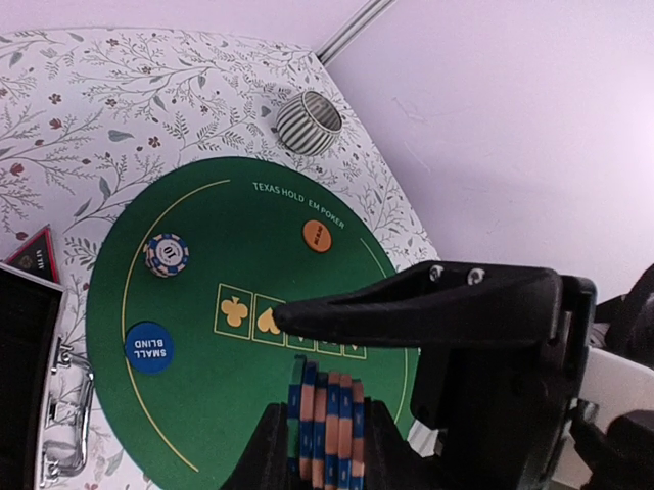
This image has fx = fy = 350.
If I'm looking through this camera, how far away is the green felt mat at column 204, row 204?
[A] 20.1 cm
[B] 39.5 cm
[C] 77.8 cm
B
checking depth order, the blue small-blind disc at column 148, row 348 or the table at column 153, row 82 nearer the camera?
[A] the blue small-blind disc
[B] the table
A
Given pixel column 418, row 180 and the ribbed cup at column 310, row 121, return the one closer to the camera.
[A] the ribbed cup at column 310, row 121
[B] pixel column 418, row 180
A
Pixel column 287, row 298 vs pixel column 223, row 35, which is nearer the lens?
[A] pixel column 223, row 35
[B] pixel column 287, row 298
B
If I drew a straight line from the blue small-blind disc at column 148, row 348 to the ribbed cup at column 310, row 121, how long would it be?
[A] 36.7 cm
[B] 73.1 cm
A
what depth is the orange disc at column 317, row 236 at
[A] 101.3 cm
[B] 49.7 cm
B
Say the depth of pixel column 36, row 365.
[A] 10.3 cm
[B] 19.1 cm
B
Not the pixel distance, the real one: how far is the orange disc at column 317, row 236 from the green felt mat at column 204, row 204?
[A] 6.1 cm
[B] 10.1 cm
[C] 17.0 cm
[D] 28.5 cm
C
